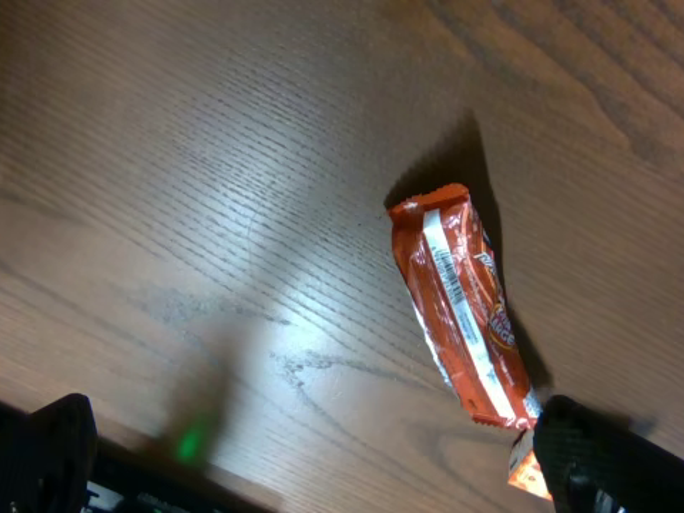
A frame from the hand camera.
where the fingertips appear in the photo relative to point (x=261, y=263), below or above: below
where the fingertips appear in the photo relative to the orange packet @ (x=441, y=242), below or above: below
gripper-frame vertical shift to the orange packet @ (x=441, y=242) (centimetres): 2.4 down
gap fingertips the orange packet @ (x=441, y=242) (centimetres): 15.8
